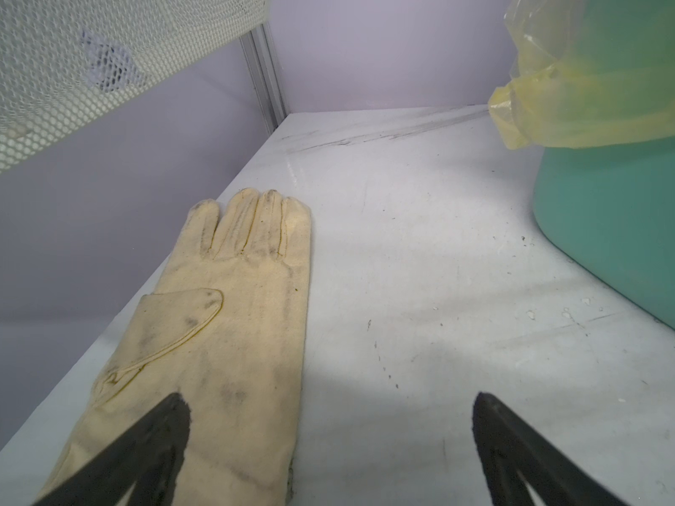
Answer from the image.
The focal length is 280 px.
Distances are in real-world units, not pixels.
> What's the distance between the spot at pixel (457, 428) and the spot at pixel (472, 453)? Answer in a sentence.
The spot at pixel (457, 428) and the spot at pixel (472, 453) are 1.1 centimeters apart.
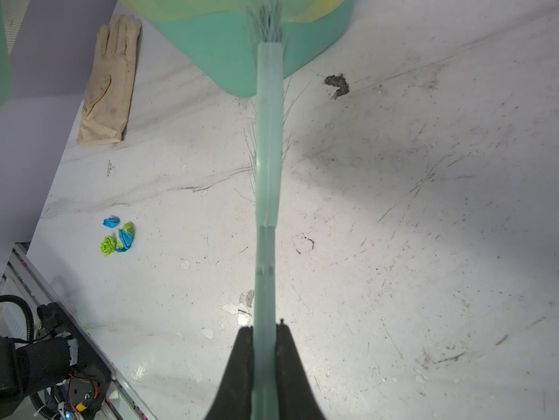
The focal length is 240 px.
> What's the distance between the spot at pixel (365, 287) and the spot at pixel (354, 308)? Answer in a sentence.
The spot at pixel (365, 287) and the spot at pixel (354, 308) are 2.2 centimeters apart.
